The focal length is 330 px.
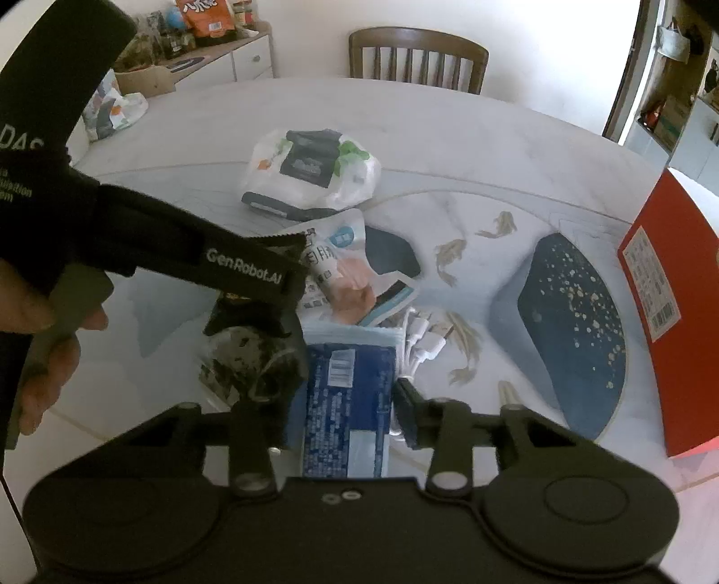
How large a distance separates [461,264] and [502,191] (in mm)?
121

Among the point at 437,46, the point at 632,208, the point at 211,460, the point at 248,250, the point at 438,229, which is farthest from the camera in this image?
the point at 437,46

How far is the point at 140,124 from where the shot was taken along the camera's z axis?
16.75 inches

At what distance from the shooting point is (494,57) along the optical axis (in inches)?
32.44

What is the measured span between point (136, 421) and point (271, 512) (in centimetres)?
16.9

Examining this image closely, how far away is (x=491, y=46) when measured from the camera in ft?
2.595

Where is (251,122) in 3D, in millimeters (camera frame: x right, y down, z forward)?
(-135, -244, 379)

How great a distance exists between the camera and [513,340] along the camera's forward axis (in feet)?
0.653

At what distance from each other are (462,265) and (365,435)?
152mm

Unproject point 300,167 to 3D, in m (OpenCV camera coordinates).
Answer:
(-0.043, -0.112, 0.251)

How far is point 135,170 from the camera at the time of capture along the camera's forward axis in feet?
1.077

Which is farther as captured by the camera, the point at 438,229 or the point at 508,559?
the point at 438,229

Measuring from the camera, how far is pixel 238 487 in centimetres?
5.2

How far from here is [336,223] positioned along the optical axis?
23.1 cm

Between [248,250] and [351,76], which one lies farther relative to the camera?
[351,76]

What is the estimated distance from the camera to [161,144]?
36.4 cm

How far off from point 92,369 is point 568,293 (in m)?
0.360

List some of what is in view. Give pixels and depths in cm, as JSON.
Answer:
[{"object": "blue tissue pack", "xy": [348, 400], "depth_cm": 13.9}]
